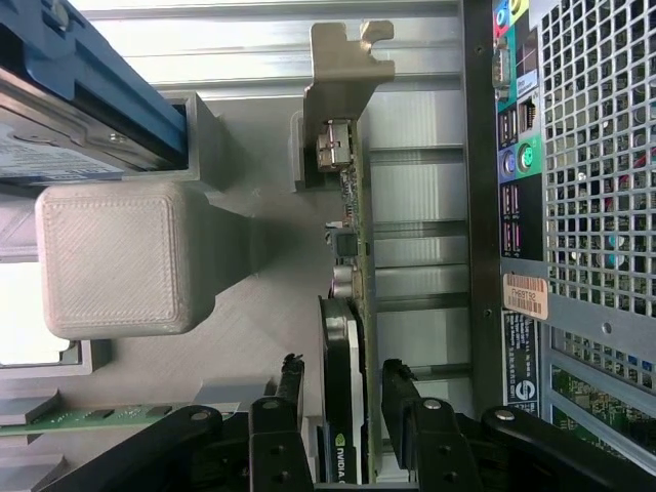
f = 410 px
- Euclidean distance the surface at (556, 136) to the surface at (319, 176): 4in
- point-to-point distance the surface at (281, 293)–the surface at (243, 329): 1in
- the surface at (556, 136) z-depth: 6in
